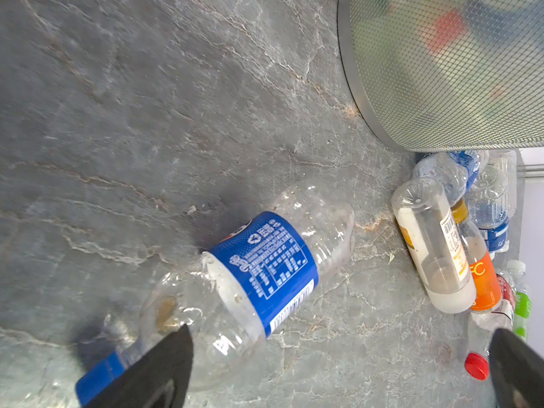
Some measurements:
Q1. In this picture, how far from the camera is point <497, 212> (cm)? Answer in JSON.
A1. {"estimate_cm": 37.8}

Q2. Which of point <256, 285> and point <275, 207> is at the front, depth-wise? Answer in JSON.
A2. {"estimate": "point <256, 285>"}

Q3. How far does the camera sit from point <350, 209> (cm)? Answer in JSON.
A3. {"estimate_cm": 28.2}

Q4. camera to point <412, 60> distance pls
Measure in cm. Answer in JSON.
A4. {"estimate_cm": 22.2}

